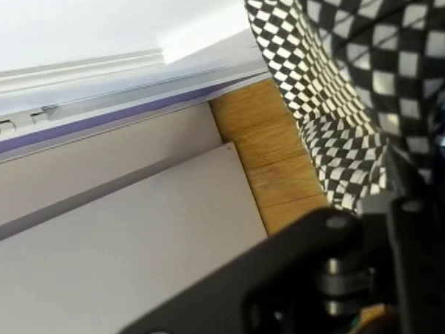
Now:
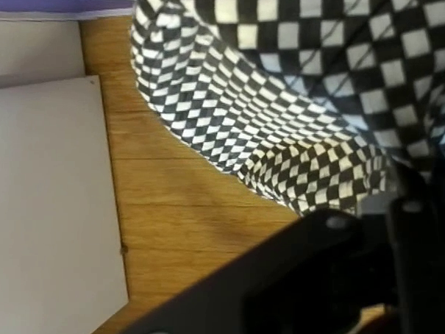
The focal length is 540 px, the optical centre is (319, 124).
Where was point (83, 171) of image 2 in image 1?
[238, 223]
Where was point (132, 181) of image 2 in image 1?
[279, 224]
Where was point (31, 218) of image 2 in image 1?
[208, 269]
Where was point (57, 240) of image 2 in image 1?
hidden
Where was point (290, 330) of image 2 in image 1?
on the gripper
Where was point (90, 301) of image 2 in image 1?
out of view
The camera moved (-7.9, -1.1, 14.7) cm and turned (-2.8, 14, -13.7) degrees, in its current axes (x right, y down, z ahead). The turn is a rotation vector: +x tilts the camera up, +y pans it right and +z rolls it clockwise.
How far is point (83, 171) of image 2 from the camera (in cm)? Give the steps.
Match in image 1: (238, 223)
Lens distortion: small
Without the rotation = (238, 223) rotated by (2.8, -14, 13.7) degrees = (77, 163)
Disparity in y = 163 - 171 = -8 px, too small to triangulate
Estimated depth: about 142.1 cm
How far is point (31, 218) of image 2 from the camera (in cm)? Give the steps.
Match in image 1: (208, 269)
Lens distortion: small
Without the rotation = (208, 269) rotated by (2.8, -14, 13.7) degrees = (31, 204)
Disparity in y = 204 - 218 = -14 px
Pixels from centre = 204 - 124 = 80 px
Depth = (focal length * move down - pixels from centre * move ahead) / disparity = (540 * (-1.1) - 80 * 14.7) / (-14) = (-594 - 1176) / (-14) = -1770 / (-14) = 126.4 cm
